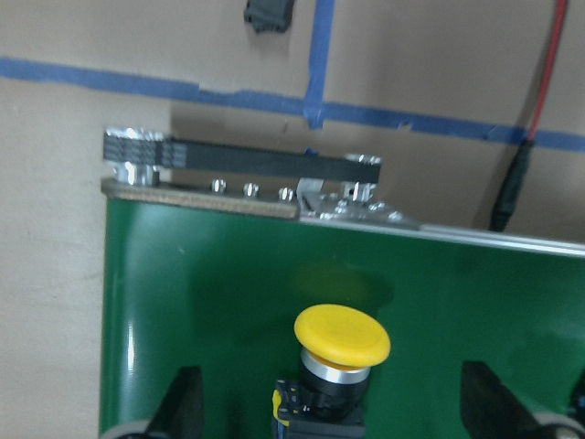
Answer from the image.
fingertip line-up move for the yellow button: Right: 1 cm and up: 1 cm.
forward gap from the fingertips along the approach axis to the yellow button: 1 cm.
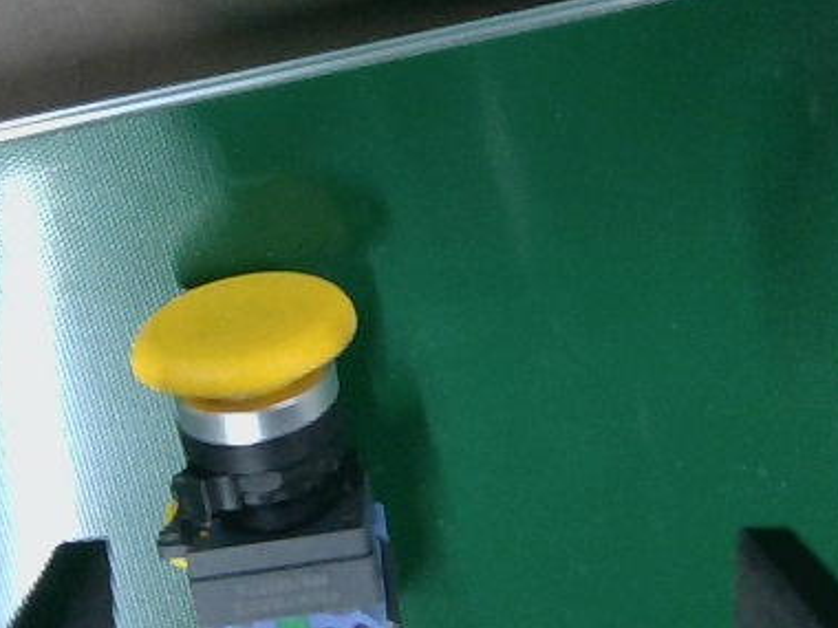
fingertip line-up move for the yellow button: Left: 3 cm and up: 3 cm.
